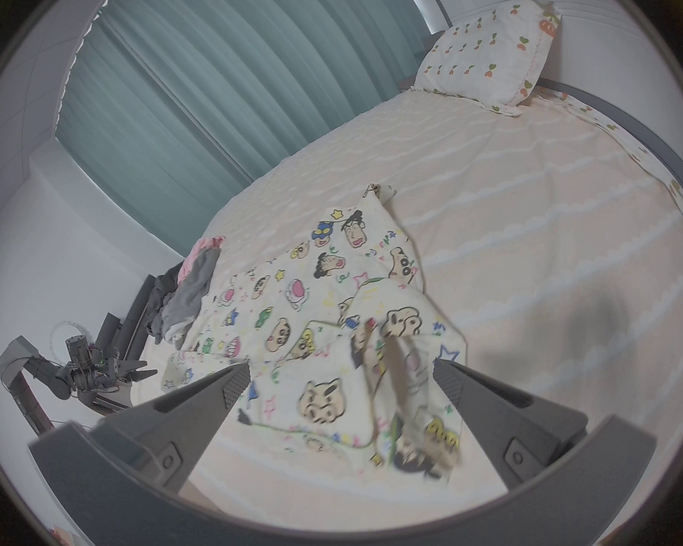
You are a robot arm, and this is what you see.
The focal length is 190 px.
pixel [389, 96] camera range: 102 centimetres
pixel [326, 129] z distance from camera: 119 centimetres
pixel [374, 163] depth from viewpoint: 42 centimetres
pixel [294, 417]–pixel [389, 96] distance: 164 centimetres
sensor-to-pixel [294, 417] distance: 16 centimetres
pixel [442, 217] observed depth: 24 centimetres
